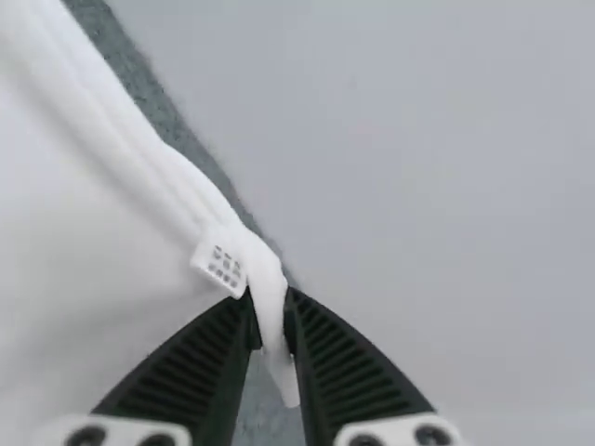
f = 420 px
- Okay, the point at 440,249 versus the point at 400,57: which one's closer to the camera?
- The point at 400,57
- 0.035 metres: is the point at 161,386 farther than that from the camera?
- Yes
- What distance is there between the point at 416,280 and the point at 546,263?
- Approximately 0.105 metres
- Guess how far the point at 416,280 is from the lens.
- Approximately 0.386 metres
- checking depth order, the point at 546,263 or the point at 512,47 nearer the camera?
- The point at 512,47
